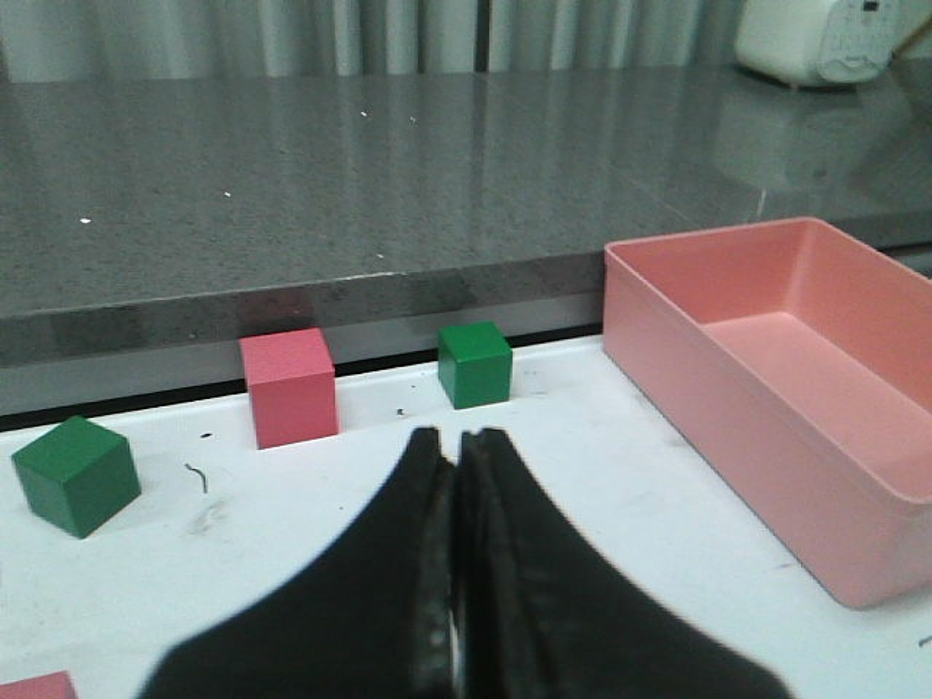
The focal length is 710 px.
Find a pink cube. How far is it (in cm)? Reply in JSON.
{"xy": [289, 364], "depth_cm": 51.7}
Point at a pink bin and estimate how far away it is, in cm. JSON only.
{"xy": [778, 338], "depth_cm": 69.2}
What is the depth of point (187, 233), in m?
0.61
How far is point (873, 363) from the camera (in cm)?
65.2
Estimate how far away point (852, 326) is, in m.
0.67
